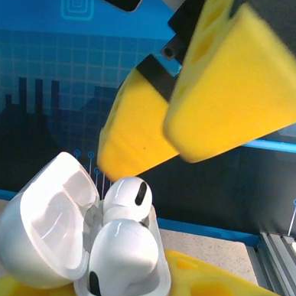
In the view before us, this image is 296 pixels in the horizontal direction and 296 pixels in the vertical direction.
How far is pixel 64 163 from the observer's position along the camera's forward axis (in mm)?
91

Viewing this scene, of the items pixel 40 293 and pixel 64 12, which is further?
pixel 64 12

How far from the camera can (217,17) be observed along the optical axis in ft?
0.289

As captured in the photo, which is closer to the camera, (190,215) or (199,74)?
(199,74)

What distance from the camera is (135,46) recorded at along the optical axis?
2.153 feet

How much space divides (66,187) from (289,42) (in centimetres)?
6.8

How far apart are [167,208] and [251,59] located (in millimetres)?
678

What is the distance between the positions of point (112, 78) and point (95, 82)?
4.2cm

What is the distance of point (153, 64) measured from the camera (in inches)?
6.83

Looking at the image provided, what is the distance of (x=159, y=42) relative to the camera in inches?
25.53

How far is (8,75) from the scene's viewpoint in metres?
0.705

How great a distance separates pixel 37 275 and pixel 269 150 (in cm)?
67.9

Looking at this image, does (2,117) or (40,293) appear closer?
(40,293)

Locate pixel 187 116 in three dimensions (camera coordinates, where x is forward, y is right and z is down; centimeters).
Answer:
(8.3, 1.1, -0.8)

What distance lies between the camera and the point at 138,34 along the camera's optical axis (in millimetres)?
650

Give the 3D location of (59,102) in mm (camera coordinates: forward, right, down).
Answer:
(706, -215, -111)

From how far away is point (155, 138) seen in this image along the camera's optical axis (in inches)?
6.41
